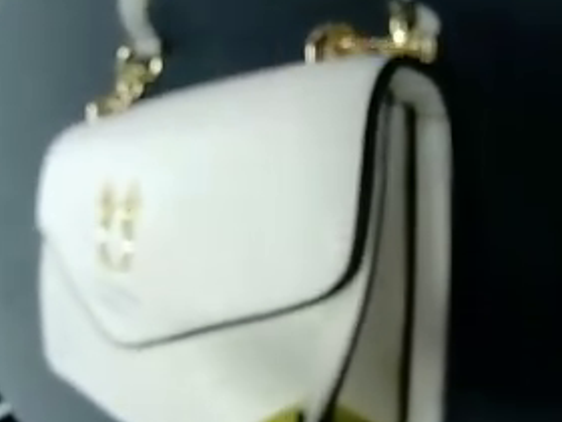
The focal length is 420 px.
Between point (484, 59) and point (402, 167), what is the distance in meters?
0.045

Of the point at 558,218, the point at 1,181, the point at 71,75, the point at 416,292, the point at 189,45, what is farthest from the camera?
the point at 1,181

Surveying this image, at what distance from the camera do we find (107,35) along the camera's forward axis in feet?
0.819

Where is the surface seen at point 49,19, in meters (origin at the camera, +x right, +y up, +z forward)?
(-0.210, 0.175, 0.317)

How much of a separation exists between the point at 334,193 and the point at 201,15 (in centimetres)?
13.9

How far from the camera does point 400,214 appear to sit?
126 millimetres

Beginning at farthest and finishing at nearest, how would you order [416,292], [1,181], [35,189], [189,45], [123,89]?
[1,181], [35,189], [123,89], [189,45], [416,292]

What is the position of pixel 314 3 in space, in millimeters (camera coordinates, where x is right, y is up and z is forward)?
(12, 82, 154)

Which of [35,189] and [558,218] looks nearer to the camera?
[558,218]

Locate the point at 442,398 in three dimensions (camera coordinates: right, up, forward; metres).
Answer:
(0.056, -0.065, 0.130)

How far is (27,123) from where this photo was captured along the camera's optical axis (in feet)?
1.153

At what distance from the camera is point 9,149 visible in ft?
1.296

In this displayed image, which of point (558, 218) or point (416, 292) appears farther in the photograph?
point (416, 292)

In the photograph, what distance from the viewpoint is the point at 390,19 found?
0.135 metres

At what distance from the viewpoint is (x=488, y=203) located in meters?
0.122

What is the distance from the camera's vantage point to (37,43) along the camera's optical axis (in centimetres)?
33.6

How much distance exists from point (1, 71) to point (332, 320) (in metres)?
0.513

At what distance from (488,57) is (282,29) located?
0.084 m

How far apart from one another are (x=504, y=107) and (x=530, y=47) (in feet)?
0.072

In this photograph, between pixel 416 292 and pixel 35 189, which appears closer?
pixel 416 292

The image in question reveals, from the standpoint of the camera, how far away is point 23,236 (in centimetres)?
37.9

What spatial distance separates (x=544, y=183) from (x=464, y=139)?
0.029m

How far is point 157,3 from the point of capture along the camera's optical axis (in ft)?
0.713
